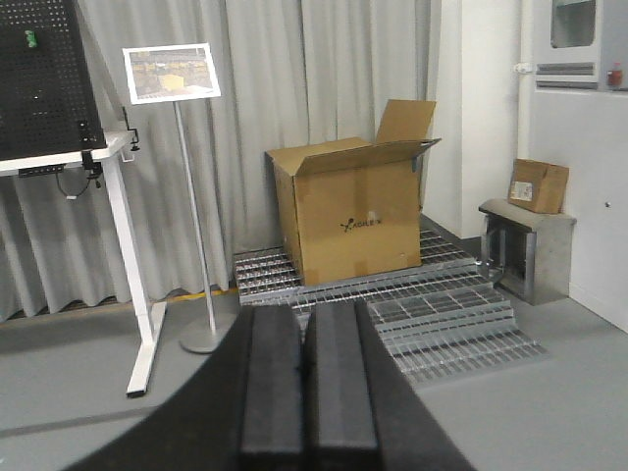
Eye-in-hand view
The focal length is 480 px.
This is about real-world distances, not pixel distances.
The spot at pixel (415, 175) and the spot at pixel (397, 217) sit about 17 centimetres from each other.
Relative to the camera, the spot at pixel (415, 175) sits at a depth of 185 centimetres.
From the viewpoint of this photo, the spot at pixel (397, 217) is 187 centimetres away.
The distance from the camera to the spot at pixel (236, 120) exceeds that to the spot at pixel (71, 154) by 82 centimetres.
